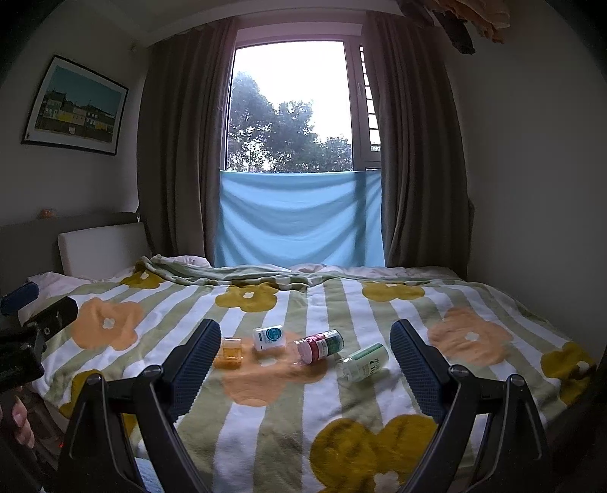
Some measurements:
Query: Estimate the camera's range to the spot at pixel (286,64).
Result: 126 cm.
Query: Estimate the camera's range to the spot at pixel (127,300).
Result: 68 cm.
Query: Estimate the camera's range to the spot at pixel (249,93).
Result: 131 cm.
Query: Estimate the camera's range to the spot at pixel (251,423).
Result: 32 cm.
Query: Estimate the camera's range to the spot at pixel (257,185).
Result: 140 cm.
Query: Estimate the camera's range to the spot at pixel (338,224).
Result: 144 cm.
